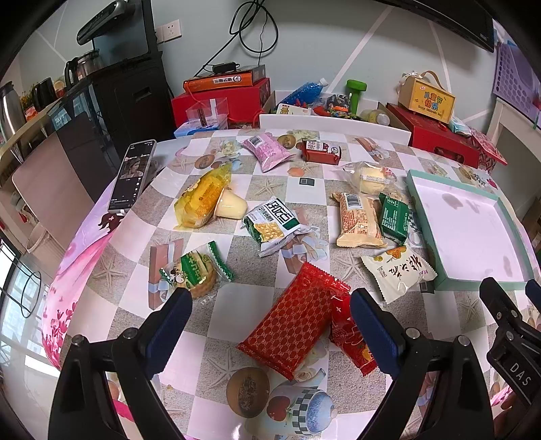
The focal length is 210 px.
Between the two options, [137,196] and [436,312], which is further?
[137,196]

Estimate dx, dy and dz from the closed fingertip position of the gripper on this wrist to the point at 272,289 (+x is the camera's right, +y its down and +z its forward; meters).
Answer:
(0.003, 0.025, 0.086)

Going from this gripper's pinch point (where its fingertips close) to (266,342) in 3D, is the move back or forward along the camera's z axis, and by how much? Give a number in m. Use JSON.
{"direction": "forward", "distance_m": 0.040}

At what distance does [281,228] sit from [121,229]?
0.215 meters

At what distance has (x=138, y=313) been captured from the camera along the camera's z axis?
0.638ft

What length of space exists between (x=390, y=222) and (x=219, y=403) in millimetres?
278

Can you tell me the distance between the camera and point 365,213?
0.766 ft

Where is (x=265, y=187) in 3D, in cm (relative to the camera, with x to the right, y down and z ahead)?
(-0.6, -7.2, 32.3)

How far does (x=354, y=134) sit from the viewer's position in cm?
44.2

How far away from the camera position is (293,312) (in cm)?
19.0

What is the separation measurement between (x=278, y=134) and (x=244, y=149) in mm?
86

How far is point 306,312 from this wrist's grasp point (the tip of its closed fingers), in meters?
0.081

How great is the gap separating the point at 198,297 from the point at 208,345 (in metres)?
0.054

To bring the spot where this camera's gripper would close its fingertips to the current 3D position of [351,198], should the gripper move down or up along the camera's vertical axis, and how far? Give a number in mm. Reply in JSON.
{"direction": "up", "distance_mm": 80}

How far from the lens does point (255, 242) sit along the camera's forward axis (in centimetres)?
25.7

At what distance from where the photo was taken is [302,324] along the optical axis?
181 millimetres

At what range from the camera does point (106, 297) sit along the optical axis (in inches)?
7.25

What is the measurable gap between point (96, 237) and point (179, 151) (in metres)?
0.270

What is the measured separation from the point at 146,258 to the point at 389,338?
27.6cm

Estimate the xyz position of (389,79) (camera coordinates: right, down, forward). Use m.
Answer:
(0.442, -0.565, 0.512)

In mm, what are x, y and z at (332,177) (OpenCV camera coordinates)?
(107, -95, 335)

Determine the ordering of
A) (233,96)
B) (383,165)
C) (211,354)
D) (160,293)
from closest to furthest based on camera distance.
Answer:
(211,354) → (160,293) → (383,165) → (233,96)

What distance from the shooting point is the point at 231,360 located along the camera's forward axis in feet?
0.556

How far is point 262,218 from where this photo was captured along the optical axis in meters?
0.246

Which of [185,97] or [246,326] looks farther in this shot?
[185,97]

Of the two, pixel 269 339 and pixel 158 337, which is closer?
pixel 158 337

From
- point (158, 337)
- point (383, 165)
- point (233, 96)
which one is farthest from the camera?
point (233, 96)
